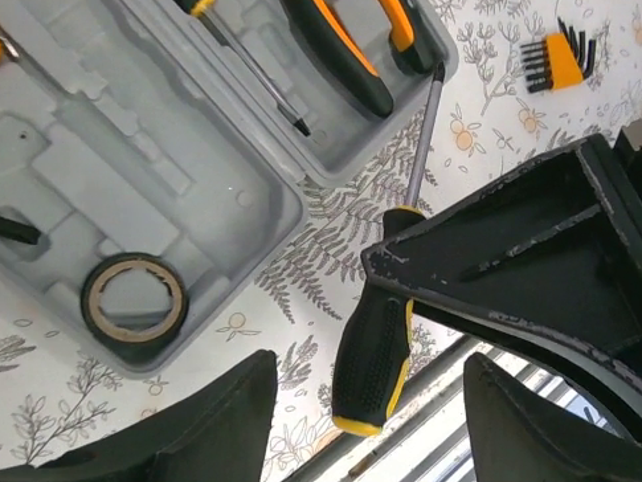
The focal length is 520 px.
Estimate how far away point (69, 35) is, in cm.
21.9
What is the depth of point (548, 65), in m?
0.35
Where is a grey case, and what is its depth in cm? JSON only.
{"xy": [73, 144], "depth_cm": 21.7}
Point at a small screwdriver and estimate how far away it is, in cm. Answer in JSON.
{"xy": [238, 52], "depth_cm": 24.5}
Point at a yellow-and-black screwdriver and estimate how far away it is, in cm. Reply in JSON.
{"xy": [375, 350], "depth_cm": 17.2}
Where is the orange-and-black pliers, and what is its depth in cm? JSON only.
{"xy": [331, 39], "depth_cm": 25.8}
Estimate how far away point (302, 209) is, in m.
0.26
